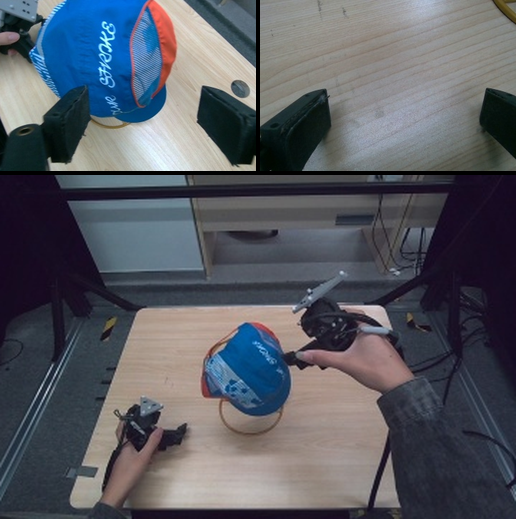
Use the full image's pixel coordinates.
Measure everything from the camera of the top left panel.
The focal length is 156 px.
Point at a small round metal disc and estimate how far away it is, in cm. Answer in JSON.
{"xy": [240, 87], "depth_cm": 40.4}
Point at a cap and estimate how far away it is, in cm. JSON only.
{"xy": [104, 55], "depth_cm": 13.9}
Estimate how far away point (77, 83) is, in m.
0.16
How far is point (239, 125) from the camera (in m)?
0.07
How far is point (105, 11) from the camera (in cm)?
13.4
